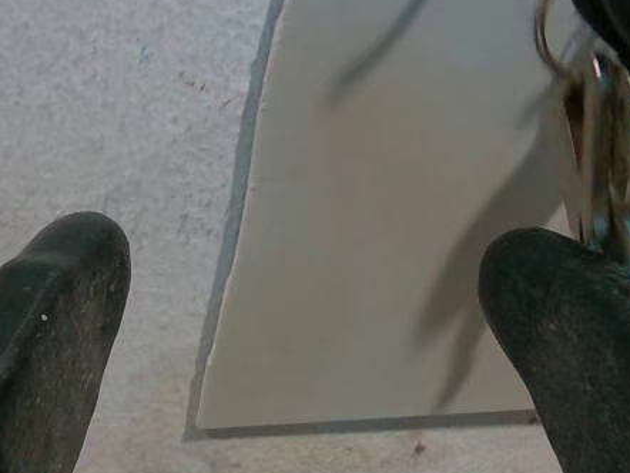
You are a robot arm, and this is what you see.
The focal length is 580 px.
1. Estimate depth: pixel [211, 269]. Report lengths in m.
0.171 metres
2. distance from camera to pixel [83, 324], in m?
0.079 metres
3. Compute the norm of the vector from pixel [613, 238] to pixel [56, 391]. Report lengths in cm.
8.0 centimetres
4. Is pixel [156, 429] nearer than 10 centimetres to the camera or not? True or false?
false
